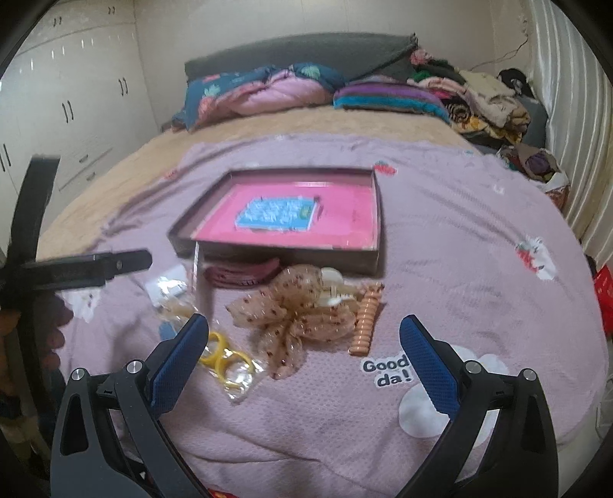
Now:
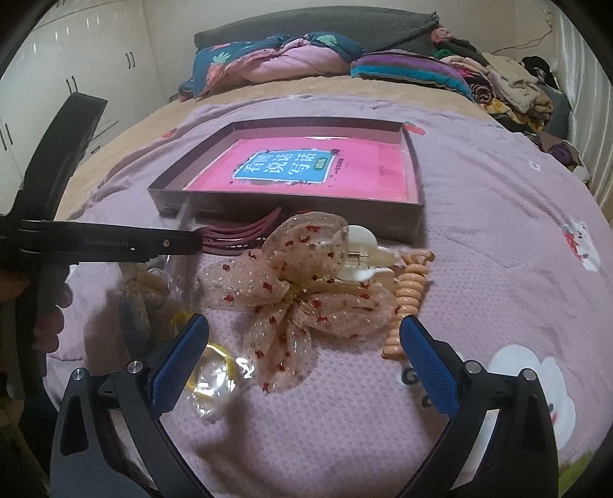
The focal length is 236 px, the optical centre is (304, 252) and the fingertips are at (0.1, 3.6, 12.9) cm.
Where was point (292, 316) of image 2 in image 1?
[289, 329]
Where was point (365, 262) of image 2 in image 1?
[335, 293]
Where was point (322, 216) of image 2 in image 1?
[305, 268]
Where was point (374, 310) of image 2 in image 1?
[341, 324]
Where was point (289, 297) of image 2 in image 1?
[287, 318]
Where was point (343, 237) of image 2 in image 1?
[318, 280]
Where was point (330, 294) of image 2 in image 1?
[312, 314]
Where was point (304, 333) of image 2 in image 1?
[297, 340]
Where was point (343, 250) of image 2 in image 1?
[319, 287]
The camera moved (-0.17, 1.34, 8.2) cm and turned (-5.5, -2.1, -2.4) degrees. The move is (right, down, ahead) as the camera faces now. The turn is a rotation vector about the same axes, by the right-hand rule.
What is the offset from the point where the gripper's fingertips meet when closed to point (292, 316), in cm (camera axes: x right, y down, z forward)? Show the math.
Match in image 1: (289, 329)
Lens distortion: too large to triangulate
Estimated depth ~ 13.3 cm
Right of the camera = (x - centre x) * depth / focal length = (292 - 304) * 13.3 / 236 = -0.7 cm
Down from the camera = (y - centre y) * depth / focal length = (316 - 252) * 13.3 / 236 = 3.6 cm
Offset = (right, down, depth) - fingertips = (-0.7, 3.6, 13.3) - (0.1, 3.6, 12.9) = (-0.8, 0.0, 0.4) cm
Between the fingers? yes
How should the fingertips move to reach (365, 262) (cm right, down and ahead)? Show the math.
Match in image 1: (335, 293)
Lens distortion: small
Without the rotation = (335, 293) rotated by (5.5, 2.1, 2.4) degrees = (342, 272)
Parallax in x = 342 - 365 = -23 px
Pixels from centre = 342 - 304 = 38 px
Depth = (focal length * move right - pixels from centre * move ahead) / parallax = (236 * (-0.17) - 38 * 8.2) / (-23) = (-40.12 - 311.6) / (-23) = -351.72 / (-23) = 15.3 cm
Right of the camera = (x - centre x) * depth / focal length = (365 - 304) * 15.3 / 236 = 4.0 cm
Down from the camera = (y - centre y) * depth / focal length = (262 - 252) * 15.3 / 236 = 0.6 cm
Offset = (right, down, depth) - fingertips = (4.0, 0.6, 15.3) - (0.1, 3.6, 12.9) = (3.9, -3.0, 2.4) cm
Between the fingers? no
